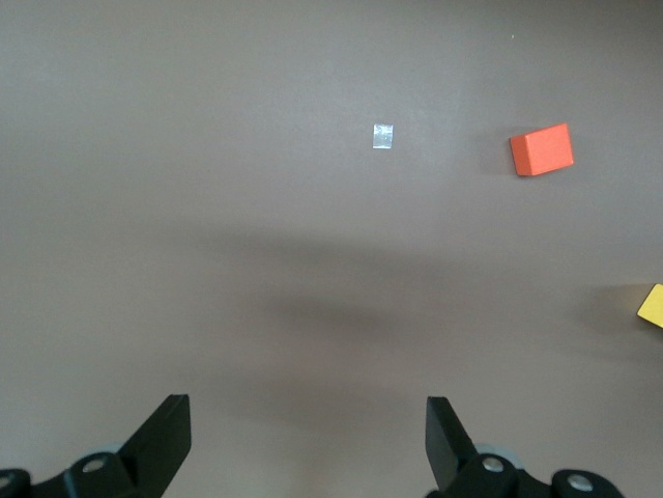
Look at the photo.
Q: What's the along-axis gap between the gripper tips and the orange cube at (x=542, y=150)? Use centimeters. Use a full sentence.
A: Along where the gripper points, the separation between its tips and the orange cube at (x=542, y=150) is 31.9 cm.
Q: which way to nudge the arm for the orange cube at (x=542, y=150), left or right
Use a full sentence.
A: Horizontally, the orange cube at (x=542, y=150) is offset from the gripper to the right.
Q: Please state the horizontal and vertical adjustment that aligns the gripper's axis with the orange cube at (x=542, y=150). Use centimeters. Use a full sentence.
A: In the gripper's own frame, pointing the fingers straight at the orange cube at (x=542, y=150) calls for a shift of 25.3 cm to the right and 15.5 cm up.
